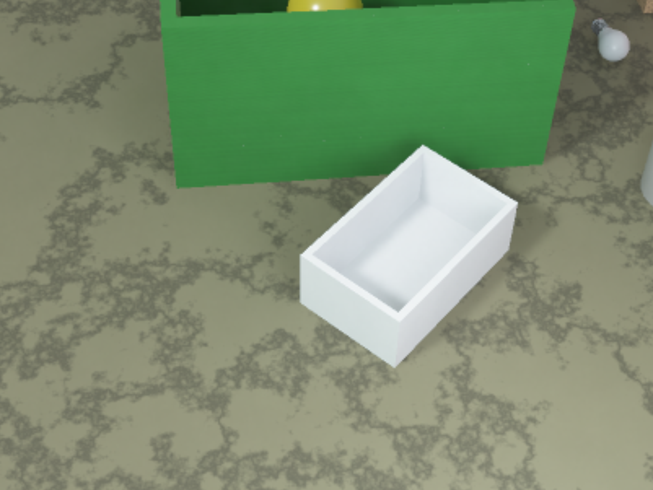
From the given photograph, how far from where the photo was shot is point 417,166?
40.20 inches

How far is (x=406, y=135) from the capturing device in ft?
3.422

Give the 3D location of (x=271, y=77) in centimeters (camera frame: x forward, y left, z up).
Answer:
(97.8, 4.1, 12.4)

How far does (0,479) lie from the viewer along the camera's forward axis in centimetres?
89.9

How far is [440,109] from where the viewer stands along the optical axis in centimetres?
102.4

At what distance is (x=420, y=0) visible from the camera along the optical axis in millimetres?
1184

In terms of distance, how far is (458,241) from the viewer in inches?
40.56

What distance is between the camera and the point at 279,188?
3.496 ft

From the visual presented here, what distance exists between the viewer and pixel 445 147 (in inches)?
41.67

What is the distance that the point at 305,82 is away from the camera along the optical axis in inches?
38.81
